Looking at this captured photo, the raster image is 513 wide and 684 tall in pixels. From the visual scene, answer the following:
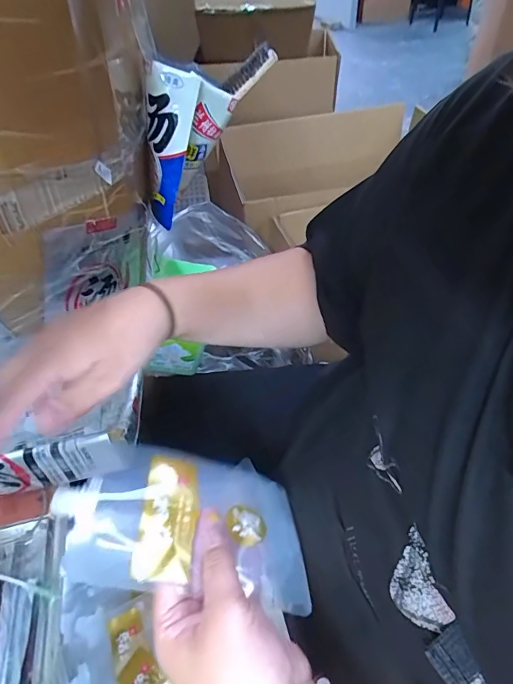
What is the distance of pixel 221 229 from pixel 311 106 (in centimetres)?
107.9

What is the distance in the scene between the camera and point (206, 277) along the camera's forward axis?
383 millimetres

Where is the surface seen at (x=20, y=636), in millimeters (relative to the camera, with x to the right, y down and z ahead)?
(-181, 226, 328)

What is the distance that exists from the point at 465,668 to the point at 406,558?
59 mm

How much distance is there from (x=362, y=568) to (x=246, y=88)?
475mm

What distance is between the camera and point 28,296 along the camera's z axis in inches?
15.43

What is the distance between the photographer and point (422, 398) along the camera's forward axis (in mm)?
255

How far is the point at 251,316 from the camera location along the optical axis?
0.40m

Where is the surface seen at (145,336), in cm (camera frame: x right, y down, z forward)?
(-8.5, -0.4, 32.8)

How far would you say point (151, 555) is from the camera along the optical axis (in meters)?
0.30

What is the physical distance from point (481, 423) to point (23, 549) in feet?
1.25

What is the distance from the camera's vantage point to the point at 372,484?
12.16 inches

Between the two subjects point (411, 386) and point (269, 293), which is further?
point (269, 293)

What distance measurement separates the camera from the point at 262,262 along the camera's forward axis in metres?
0.41

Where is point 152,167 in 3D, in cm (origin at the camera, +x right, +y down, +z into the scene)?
(-12.4, -20.7, 50.9)

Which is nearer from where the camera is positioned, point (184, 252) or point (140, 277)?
point (140, 277)

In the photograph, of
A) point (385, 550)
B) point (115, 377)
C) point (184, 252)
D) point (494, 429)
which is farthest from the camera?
point (184, 252)

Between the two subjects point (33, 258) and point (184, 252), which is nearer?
point (33, 258)

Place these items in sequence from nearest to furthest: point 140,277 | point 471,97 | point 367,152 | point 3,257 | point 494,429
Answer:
point 494,429 < point 471,97 < point 3,257 < point 140,277 < point 367,152

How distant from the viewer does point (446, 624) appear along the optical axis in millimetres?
247

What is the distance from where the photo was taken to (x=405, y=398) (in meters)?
0.27

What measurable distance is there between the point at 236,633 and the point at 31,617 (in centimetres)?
19.1

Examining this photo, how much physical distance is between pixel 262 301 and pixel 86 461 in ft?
0.70
